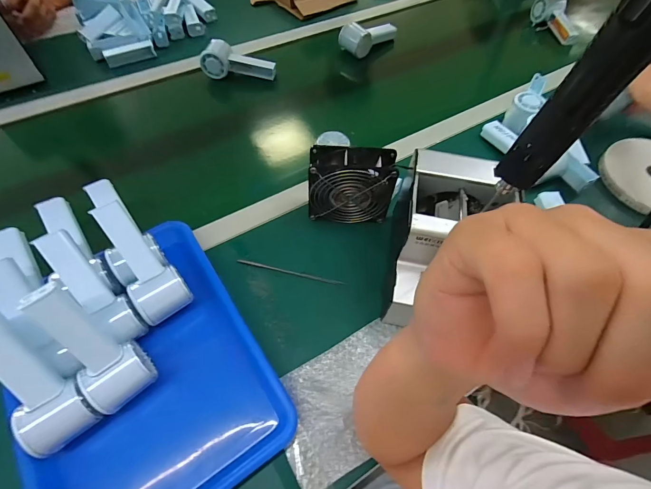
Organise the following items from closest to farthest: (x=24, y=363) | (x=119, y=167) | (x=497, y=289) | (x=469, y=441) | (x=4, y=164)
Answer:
(x=497, y=289)
(x=469, y=441)
(x=24, y=363)
(x=4, y=164)
(x=119, y=167)

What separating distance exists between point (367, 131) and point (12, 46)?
3.655 feet

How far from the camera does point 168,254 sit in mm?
482

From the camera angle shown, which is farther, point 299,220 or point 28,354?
point 299,220

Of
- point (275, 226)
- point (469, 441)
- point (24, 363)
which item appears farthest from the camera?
point (275, 226)

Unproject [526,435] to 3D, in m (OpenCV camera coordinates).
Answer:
(0.151, 0.144, 0.257)

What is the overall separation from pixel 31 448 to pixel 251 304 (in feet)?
0.83

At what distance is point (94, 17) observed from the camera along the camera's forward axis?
0.79 metres

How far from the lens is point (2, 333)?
325 mm

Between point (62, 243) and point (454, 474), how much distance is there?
0.45 m

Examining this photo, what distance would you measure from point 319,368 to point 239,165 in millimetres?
582

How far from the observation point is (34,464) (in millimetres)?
336

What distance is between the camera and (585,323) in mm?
98

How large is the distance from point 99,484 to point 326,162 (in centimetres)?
45.3

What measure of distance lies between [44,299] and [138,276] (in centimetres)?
9.9

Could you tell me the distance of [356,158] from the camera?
0.45 metres

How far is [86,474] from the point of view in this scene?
1.207 ft

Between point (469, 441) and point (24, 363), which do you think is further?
point (24, 363)

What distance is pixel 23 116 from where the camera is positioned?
0.71m

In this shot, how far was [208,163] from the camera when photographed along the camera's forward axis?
804 millimetres

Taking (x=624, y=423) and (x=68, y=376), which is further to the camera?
(x=624, y=423)

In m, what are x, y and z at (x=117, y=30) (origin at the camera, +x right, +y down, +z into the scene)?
(-0.471, -0.484, 0.774)

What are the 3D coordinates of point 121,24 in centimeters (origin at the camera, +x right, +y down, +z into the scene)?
(-46.5, -50.1, 77.7)
